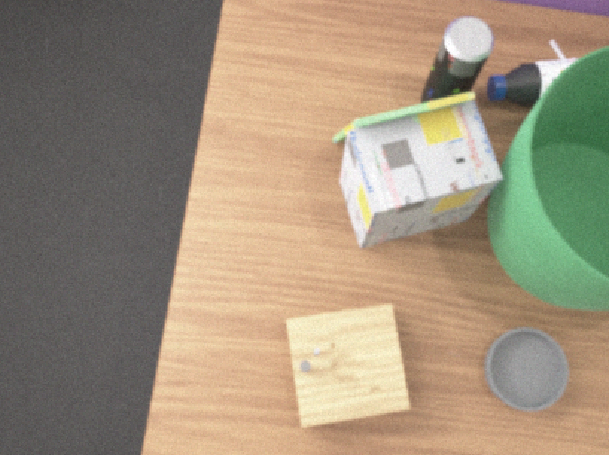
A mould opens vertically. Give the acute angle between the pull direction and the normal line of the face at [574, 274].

88°

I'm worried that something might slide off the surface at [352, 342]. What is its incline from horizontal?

0°

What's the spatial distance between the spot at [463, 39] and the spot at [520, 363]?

14 inches

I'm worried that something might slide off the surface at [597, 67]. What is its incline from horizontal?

88°

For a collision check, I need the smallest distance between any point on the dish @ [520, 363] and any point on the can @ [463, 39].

11 inches

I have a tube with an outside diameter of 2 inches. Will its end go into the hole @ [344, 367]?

No

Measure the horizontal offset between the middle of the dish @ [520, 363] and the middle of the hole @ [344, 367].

8 inches

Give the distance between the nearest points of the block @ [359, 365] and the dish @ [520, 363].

4 inches

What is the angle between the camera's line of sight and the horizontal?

73°

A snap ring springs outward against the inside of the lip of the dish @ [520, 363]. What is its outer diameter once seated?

3 inches

